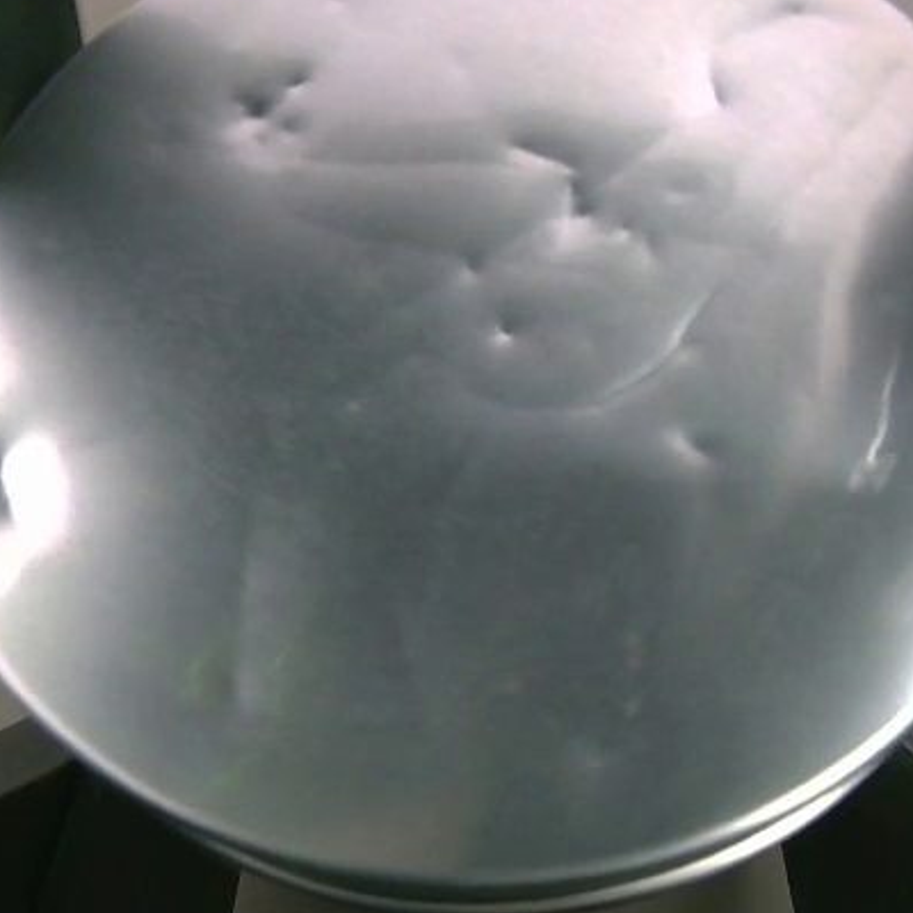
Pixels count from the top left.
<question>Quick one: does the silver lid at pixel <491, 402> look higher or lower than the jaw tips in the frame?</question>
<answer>Higher.</answer>
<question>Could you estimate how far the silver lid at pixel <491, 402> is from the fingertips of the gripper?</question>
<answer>9.0 centimeters.</answer>
